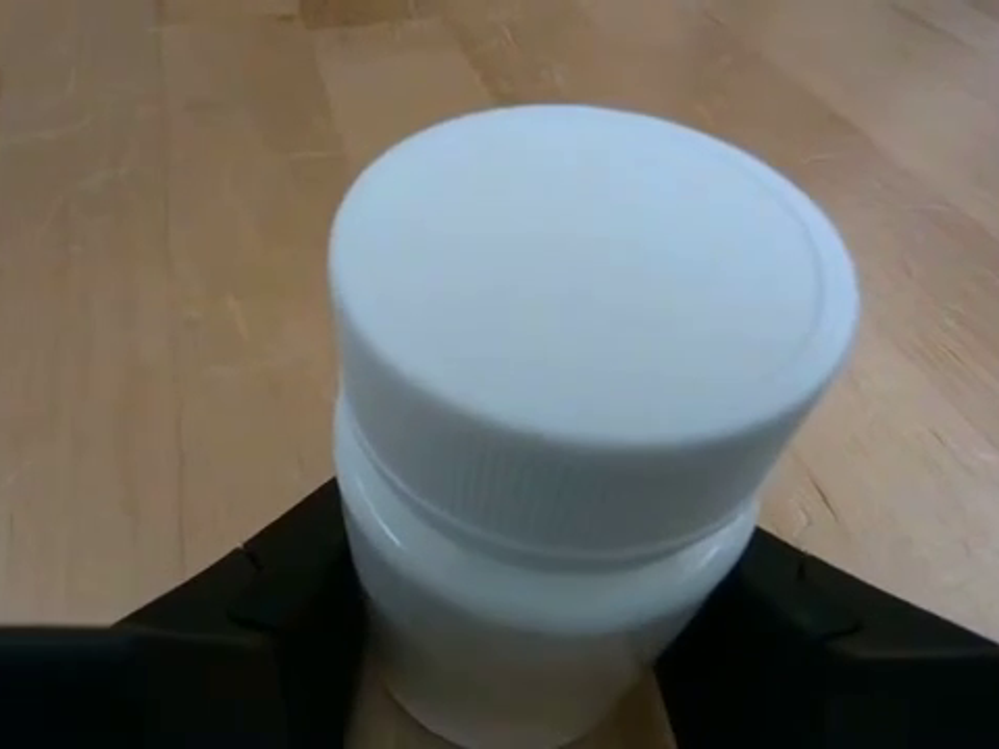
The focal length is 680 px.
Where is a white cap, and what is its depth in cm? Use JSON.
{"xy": [598, 292], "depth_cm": 5.1}
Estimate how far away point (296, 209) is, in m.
0.169
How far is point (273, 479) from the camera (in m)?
0.122
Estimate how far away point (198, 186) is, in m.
0.174
